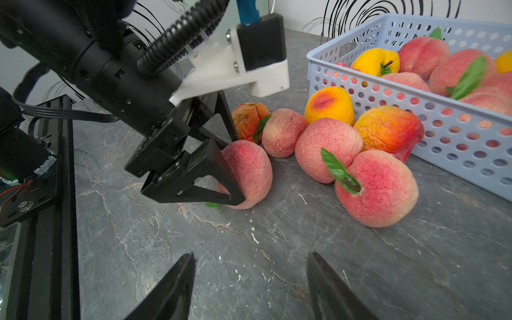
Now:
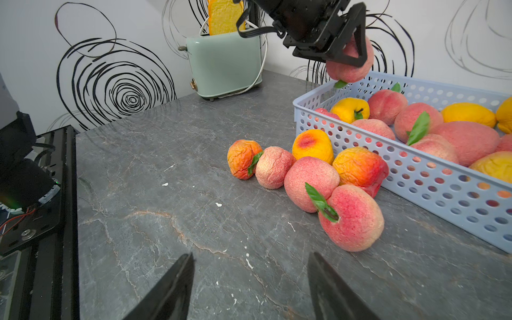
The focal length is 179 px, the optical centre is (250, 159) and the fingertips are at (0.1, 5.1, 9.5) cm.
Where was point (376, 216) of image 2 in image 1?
[410, 187]
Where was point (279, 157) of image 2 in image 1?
[289, 120]
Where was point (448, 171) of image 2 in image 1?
[509, 131]
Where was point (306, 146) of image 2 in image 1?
[322, 106]
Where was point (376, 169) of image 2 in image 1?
[410, 131]
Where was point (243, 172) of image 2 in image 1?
[247, 139]
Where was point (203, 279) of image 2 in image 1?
[205, 253]
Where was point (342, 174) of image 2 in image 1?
[365, 138]
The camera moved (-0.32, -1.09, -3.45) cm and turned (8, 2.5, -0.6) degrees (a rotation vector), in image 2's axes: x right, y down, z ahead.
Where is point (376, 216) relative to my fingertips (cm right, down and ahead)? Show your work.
In image 1: (410, 187)
Lens distortion: small
With the camera's turn undone = (410, 187) rotated by (-8, -2.5, 0.6) degrees = (401, 213)
Parallax in x = 401 - 376 = 25 px
Pixels from centre = 401 - 250 = 151 px
Depth = (focal length · move right - pixels from centre · move ahead) / parallax = (179 · (-0.32) - 151 · (-3.45)) / 25 = (-57.28 - (-520.95)) / 25 = 463.67 / 25 = 18.5 cm
Right of the camera ≈ 13.0 cm
Down from the camera ≈ 5.6 cm
From the fingertips = (right, down, depth) - fingertips = (13.0, 5.6, 18.5) - (0.1, 5.1, 9.5) = (12.9, 0.5, 9.0) cm
Between the fingers? no
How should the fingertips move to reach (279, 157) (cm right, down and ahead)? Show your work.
In image 1: (289, 120)
Lens distortion: small, but non-square pixels can throw off triangulation
Depth ≈ 27.7 cm
Right of the camera = (x - centre x) · depth / focal length = (279 - 250) · 27.7 / 179 = 4.5 cm
Down from the camera = (y - centre y) · depth / focal length = (157 - 159) · 27.7 / 179 = -0.3 cm
From the fingertips = (right, down, depth) - fingertips = (4.5, -0.3, 27.7) - (0.1, 5.1, 9.5) = (4.4, -5.4, 18.2) cm
Between the fingers? no
